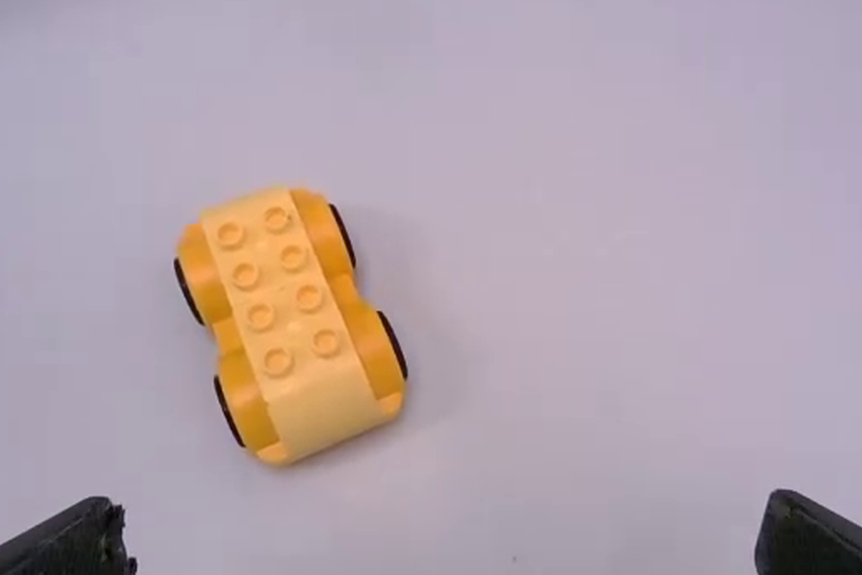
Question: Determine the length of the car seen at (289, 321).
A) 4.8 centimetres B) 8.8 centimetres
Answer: B

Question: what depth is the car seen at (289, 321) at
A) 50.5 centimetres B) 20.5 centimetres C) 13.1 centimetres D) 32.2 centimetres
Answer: B

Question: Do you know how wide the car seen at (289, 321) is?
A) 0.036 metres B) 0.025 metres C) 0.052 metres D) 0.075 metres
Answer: C

